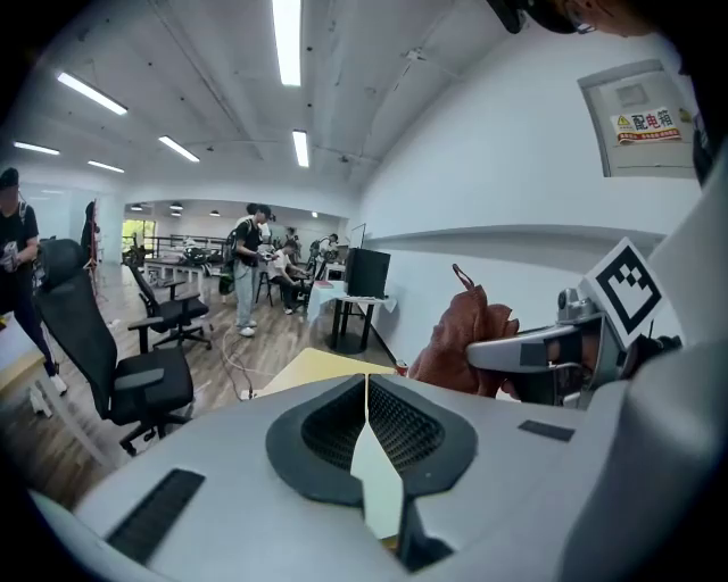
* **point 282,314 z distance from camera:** 275 centimetres.
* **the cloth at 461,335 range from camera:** 15 centimetres.
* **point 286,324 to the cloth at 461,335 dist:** 265 centimetres.
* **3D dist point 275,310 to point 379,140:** 349 centimetres.
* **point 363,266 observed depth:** 170 centimetres.
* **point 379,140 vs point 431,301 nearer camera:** Point 431,301.
